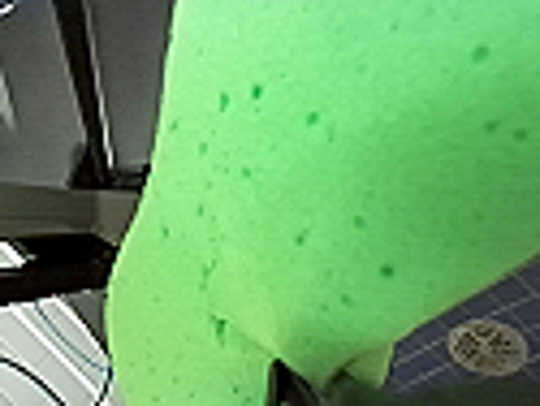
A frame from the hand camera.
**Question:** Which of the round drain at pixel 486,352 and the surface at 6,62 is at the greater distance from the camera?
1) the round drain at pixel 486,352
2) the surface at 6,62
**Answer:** 1

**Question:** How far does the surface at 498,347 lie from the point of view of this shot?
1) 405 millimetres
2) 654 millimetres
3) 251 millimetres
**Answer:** 2

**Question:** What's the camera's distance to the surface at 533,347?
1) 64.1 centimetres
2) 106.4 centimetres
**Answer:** 1

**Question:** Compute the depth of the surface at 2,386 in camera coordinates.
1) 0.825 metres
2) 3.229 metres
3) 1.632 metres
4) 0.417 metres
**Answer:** 1

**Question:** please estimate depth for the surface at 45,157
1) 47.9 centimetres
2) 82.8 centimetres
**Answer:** 1

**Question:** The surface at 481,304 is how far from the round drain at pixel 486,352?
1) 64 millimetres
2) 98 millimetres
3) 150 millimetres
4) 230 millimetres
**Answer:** 2

